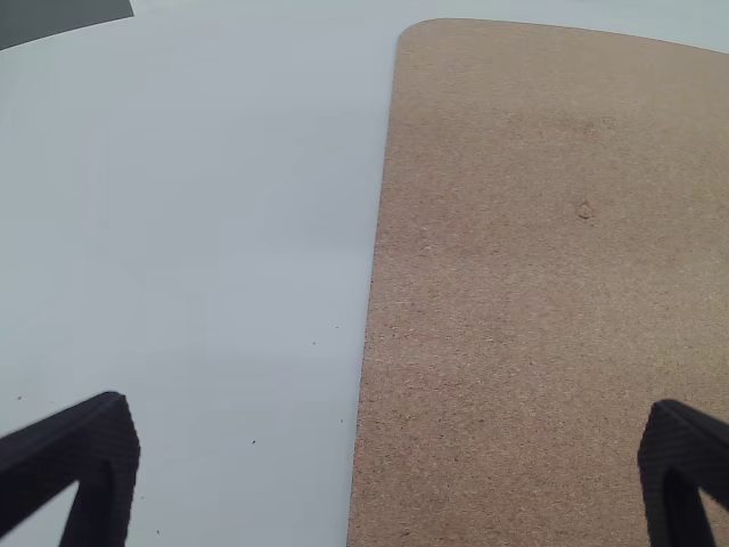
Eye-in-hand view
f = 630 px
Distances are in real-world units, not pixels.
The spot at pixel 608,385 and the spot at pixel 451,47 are 27.4 cm apart.
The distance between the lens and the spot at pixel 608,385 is 30.3 cm.
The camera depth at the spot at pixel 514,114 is 39.9 cm.
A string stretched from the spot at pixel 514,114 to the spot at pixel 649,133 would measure 9.7 cm.
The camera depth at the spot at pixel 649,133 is 38.9 cm.
